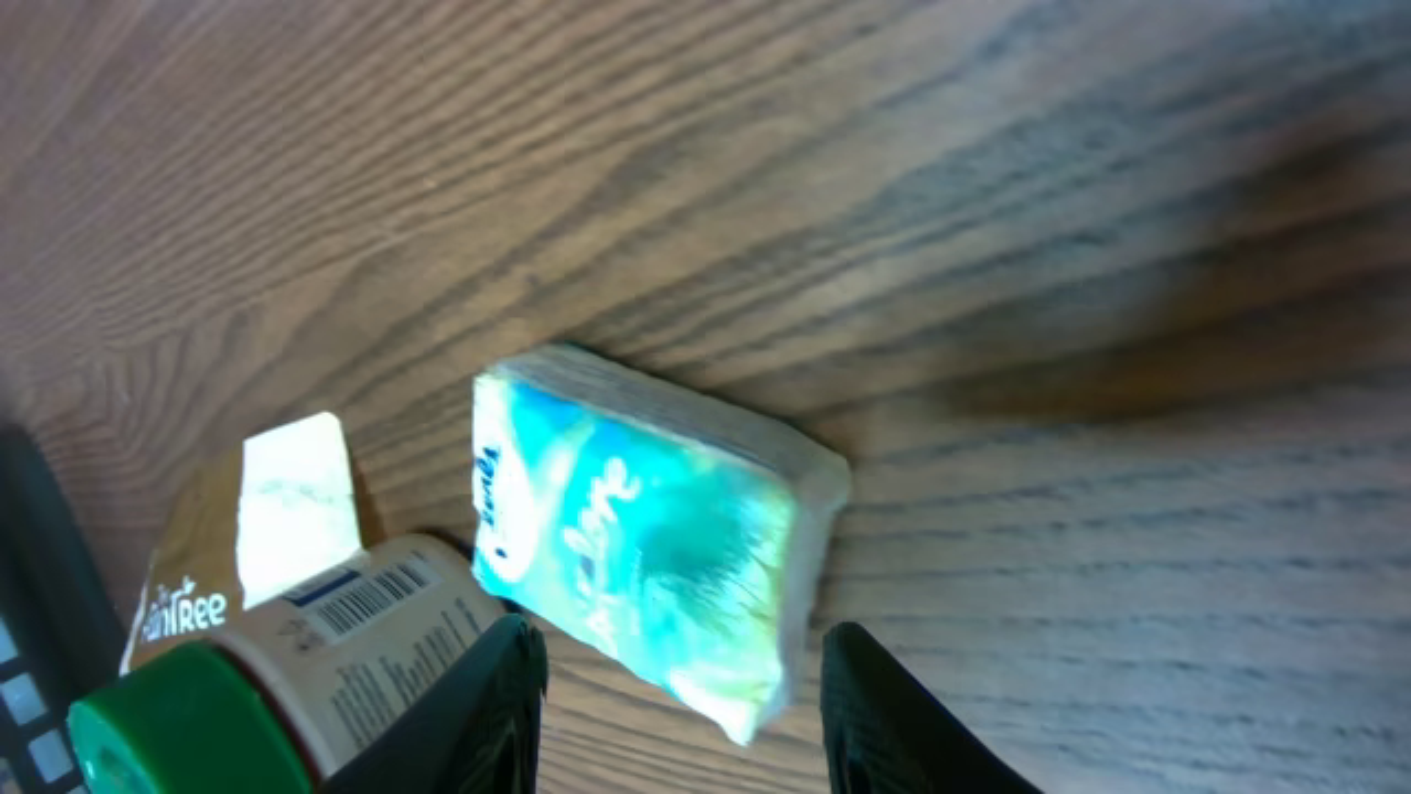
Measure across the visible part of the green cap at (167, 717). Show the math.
Physical size ≈ 4.4 cm
Edge pixels: (69, 717), (274, 717)
Size in the image = 274 − 69 = 205 px
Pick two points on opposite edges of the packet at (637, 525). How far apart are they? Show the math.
Physical size ≈ 5.0 cm
Edge pixels: (593, 645), (687, 390)
Size in the image = √((687 − 593)² + (645 − 390)²) = 272 px
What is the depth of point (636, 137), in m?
0.133
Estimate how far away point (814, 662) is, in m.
0.145
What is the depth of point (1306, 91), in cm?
8.2
